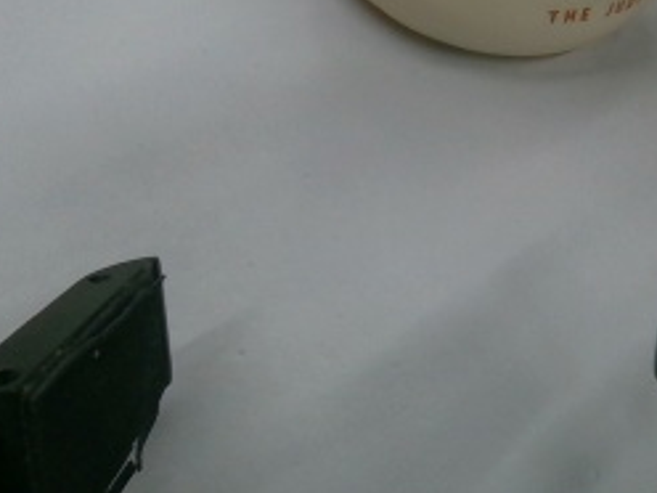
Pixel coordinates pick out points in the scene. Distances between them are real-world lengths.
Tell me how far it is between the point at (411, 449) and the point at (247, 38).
11.8 cm
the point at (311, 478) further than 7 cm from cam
yep
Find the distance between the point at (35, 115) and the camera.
14.5 cm
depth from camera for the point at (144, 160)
14.0 cm
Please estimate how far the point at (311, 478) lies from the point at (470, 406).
3.4 cm
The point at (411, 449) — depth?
10.9 cm
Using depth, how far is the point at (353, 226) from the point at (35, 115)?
8.4 cm
